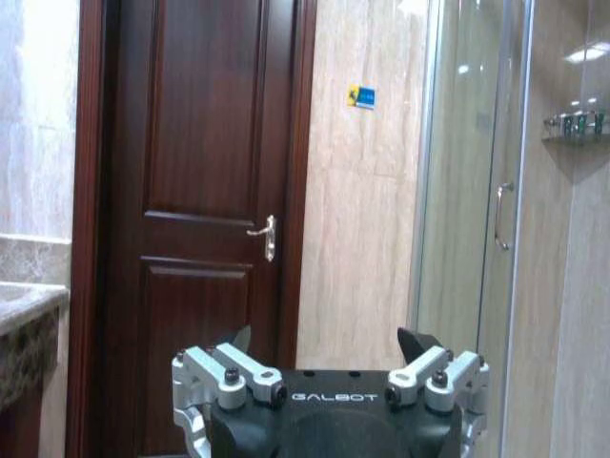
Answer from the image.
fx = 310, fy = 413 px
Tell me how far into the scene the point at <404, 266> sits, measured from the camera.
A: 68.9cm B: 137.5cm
B
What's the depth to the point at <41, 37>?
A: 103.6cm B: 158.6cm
A
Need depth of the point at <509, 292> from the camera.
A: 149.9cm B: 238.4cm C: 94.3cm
C
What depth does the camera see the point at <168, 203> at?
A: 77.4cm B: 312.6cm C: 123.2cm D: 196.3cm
C
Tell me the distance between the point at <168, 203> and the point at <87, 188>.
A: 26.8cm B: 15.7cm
A
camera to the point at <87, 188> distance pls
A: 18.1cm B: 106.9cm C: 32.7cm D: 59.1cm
B
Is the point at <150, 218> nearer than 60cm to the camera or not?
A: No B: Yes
A
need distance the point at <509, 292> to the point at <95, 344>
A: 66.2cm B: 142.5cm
B
